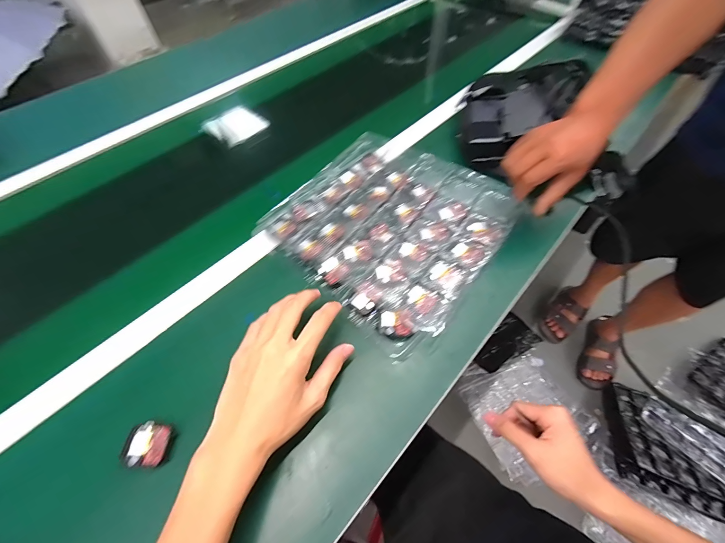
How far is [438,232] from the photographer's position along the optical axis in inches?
17.73

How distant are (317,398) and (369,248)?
0.211 metres

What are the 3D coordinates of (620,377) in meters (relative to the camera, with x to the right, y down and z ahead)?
(0.803, 0.330, 0.973)

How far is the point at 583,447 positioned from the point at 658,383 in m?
0.972

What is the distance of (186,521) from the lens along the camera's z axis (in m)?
0.237

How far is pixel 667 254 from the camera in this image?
75.1 cm

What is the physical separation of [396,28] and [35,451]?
145.8 cm

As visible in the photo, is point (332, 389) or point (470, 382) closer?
point (332, 389)

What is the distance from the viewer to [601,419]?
36.78 inches

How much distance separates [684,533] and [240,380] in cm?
46.4

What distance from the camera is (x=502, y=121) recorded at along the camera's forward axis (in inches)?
20.29

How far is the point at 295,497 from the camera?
30.0cm

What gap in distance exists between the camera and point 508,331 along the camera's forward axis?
1.080 meters

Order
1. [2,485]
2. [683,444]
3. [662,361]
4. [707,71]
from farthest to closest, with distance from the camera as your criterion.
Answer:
[662,361], [683,444], [707,71], [2,485]

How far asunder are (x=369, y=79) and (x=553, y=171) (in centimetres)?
128.9

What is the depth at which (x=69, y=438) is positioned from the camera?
0.344 metres

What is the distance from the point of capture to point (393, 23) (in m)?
1.156

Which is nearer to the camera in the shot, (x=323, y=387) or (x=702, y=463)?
(x=323, y=387)

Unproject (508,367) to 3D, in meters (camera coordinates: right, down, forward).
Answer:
(0.463, 0.305, 0.990)

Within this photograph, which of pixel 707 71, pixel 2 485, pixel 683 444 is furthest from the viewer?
pixel 683 444

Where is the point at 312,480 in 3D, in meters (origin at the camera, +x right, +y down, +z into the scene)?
(-0.049, 0.204, 0.304)

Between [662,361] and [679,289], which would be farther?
[662,361]

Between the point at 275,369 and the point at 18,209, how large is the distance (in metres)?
1.180
